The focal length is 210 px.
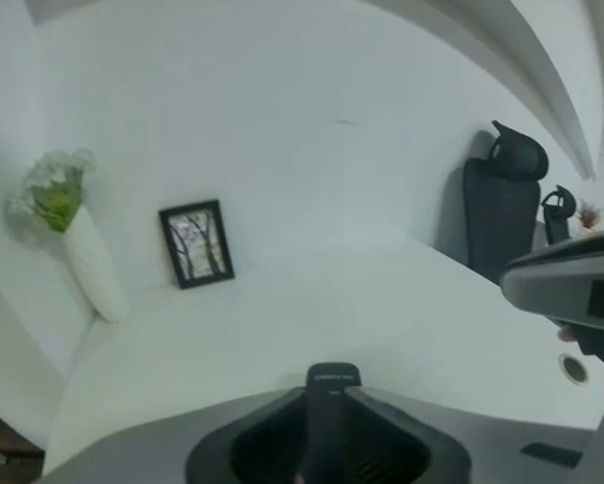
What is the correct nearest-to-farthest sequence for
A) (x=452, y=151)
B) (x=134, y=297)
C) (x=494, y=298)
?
(x=494, y=298) < (x=134, y=297) < (x=452, y=151)

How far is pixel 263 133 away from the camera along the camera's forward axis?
37.5 cm

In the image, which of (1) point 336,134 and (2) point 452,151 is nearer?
(1) point 336,134

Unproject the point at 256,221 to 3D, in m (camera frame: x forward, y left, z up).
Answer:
(0.424, 0.090, 0.041)

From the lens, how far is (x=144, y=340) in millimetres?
261

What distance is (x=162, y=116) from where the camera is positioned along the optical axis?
0.31m

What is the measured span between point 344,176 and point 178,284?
0.41 metres

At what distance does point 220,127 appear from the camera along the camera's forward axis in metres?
0.35

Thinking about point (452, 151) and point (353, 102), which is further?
point (452, 151)

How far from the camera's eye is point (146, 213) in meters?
0.34

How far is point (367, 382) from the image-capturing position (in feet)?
0.64

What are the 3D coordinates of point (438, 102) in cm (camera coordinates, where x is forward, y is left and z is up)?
(46.4, -34.6, 38.9)

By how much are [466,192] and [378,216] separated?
297mm

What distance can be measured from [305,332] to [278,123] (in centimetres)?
36.1

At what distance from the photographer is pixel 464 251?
735mm

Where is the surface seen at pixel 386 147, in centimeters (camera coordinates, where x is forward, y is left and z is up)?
(46.7, -19.2, 22.8)

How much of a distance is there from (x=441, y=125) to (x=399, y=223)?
0.999ft

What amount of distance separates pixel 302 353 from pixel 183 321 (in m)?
0.20

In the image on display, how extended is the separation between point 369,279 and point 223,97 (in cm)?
41.7

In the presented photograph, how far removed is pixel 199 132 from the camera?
0.34 m

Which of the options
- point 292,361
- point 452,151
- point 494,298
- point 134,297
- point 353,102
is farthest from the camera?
point 452,151

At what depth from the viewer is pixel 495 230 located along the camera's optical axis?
55.8 cm

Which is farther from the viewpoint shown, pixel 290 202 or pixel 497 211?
pixel 497 211
